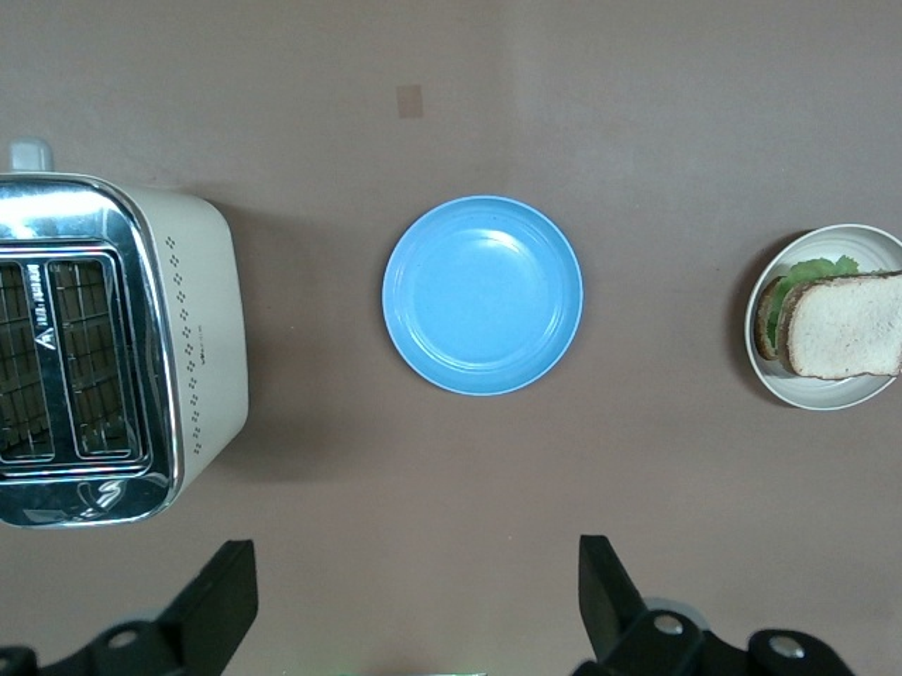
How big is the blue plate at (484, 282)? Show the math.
Physical span: about 19.8 cm
Edge pixels: (411, 366), (553, 225)
Apparent span = sqrt((553 - 411)^2 + (366 - 225)^2) = 200 px
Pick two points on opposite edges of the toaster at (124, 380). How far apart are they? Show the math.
Physical span: about 23.8 cm
Edge pixels: (124, 186), (124, 521)
Apparent span = 521 - 186 = 335 px
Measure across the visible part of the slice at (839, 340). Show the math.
Physical span: about 10.4 cm
Edge pixels: (839, 278), (839, 379)
Apparent span = 379 - 278 = 101 px
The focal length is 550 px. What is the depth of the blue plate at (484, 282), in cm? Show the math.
Depth = focal length * physical span / apparent span = 550 * 19.8 / 200 = 54.5 cm
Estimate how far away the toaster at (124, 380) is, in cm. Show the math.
Depth = focal length * physical span / apparent span = 550 * 23.8 / 335 = 39.1 cm
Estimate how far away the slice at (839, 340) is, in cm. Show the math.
Depth = focal length * physical span / apparent span = 550 * 10.4 / 101 = 56.6 cm
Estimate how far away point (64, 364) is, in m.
0.373
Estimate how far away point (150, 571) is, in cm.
59.4
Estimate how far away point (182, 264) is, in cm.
40.6
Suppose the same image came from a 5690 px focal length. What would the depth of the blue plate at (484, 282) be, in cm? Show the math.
Depth = focal length * physical span / apparent span = 5690 * 19.8 / 200 = 563.3 cm
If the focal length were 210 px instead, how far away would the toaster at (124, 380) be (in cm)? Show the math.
Depth = focal length * physical span / apparent span = 210 * 23.8 / 335 = 14.9 cm
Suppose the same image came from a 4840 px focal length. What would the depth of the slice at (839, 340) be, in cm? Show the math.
Depth = focal length * physical span / apparent span = 4840 * 10.4 / 101 = 498.4 cm
